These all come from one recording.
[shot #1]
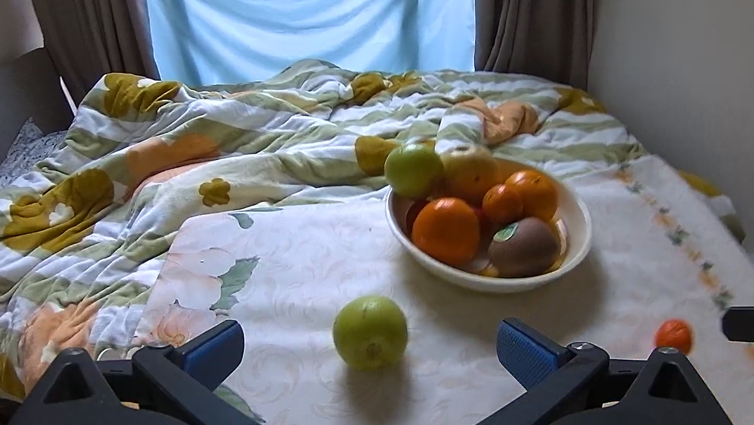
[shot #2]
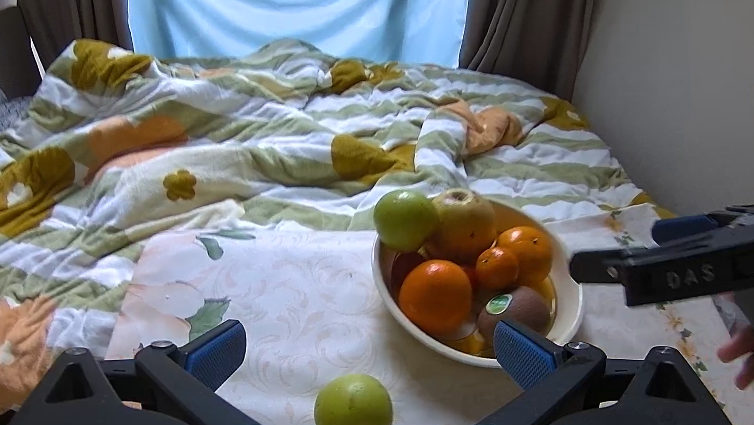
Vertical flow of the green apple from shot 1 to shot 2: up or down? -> Up
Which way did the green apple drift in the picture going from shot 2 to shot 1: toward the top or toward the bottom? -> Toward the bottom
